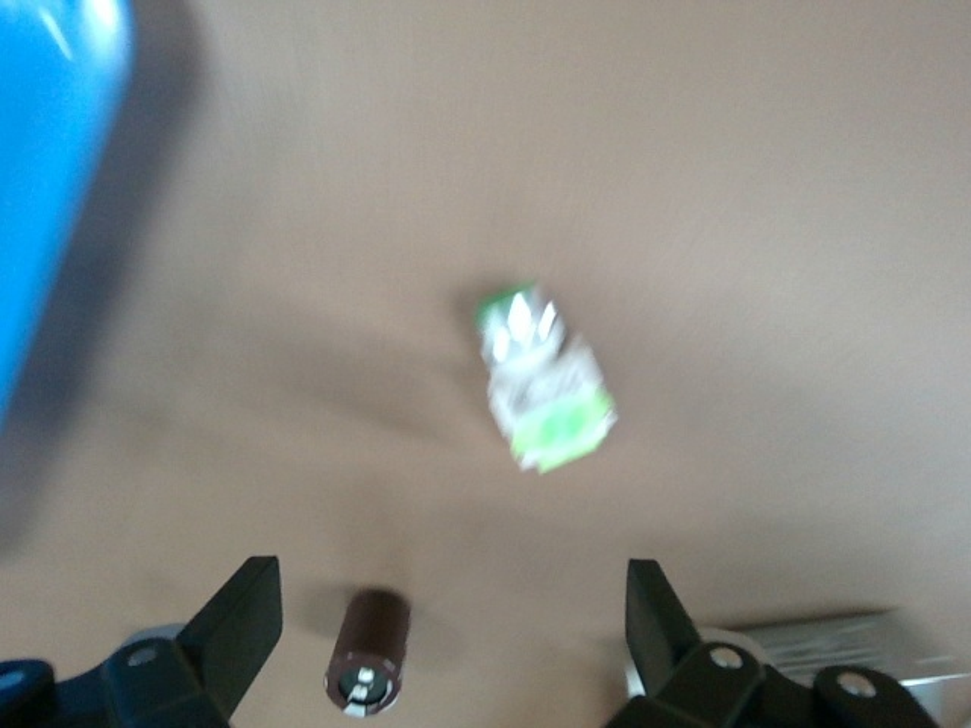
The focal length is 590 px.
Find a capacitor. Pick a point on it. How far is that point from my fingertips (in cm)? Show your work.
Where the fingertips would meet: pixel (453, 592), depth: about 16.4 cm
Capacitor: pixel (361, 681), depth: about 21.8 cm
Ahead = object depth - fingertip depth = 21.8 - 16.4 = 5.4 cm
Right of the fingertips: about -3.8 cm
Down from the fingertips: about 5.4 cm
Distance = sqrt(ahead^2 + right^2 + down^2) = sqrt(5.4^2 + (-3.8)^2 + 5.4^2) = 8.5 cm
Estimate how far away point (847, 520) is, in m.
0.25
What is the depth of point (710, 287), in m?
0.22
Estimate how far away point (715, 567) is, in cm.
25.4
